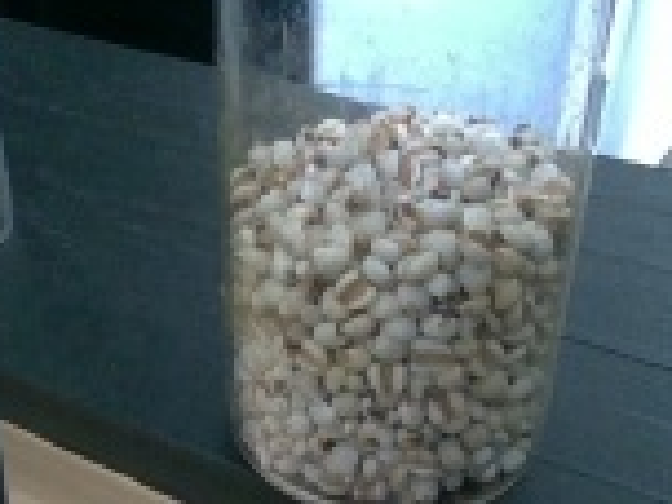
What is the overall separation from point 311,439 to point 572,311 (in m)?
0.097

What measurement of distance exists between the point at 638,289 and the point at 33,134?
0.204m

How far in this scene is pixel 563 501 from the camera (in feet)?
0.585

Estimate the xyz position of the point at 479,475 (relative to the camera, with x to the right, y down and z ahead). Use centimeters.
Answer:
(2.7, 4.1, 17.5)

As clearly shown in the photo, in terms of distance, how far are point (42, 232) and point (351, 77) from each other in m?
0.152

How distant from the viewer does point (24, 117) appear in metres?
0.342

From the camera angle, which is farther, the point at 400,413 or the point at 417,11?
the point at 400,413

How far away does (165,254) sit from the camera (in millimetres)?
259

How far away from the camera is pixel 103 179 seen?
0.982 ft

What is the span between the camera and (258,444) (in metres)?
0.180

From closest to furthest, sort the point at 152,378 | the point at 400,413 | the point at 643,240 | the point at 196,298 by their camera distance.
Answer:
the point at 400,413, the point at 152,378, the point at 196,298, the point at 643,240

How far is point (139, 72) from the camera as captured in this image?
38.8cm

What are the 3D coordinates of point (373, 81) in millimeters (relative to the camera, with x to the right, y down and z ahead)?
(5, -24, 141)

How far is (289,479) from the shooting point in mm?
177

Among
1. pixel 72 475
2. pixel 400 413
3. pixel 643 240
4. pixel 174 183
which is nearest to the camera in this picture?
pixel 400 413

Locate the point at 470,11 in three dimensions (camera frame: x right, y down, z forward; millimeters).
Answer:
(19, -33, 136)

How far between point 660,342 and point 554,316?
0.070 m

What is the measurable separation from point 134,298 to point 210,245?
3.3cm

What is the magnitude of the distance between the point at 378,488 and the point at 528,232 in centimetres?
5.4

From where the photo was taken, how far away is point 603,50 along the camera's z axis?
5.92 inches

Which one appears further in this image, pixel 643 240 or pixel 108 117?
pixel 108 117

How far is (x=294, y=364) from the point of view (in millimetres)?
165

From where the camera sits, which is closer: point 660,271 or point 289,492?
point 289,492
